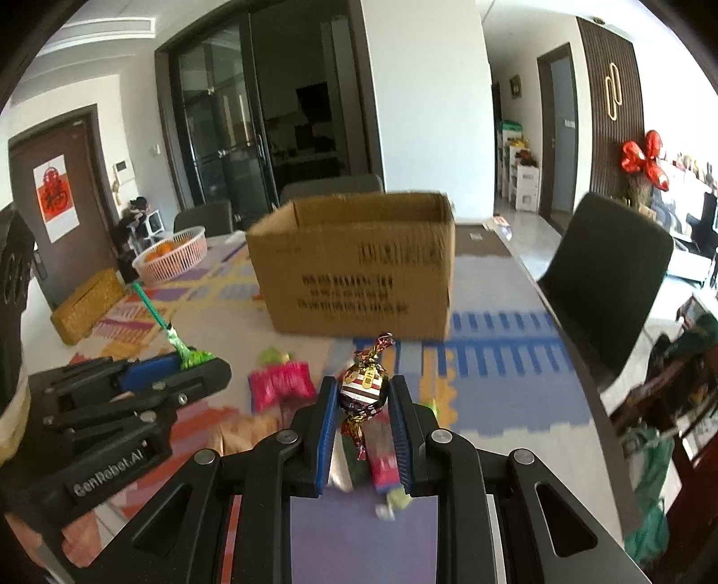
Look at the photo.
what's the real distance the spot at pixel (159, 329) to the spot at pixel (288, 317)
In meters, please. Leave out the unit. 0.304
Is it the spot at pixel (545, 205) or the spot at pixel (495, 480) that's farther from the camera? spot at pixel (545, 205)
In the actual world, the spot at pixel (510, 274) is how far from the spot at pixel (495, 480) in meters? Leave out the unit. 0.443
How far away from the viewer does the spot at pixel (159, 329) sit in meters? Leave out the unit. 0.422
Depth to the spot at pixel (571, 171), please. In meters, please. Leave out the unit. 2.143
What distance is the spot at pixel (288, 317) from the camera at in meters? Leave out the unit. 0.346
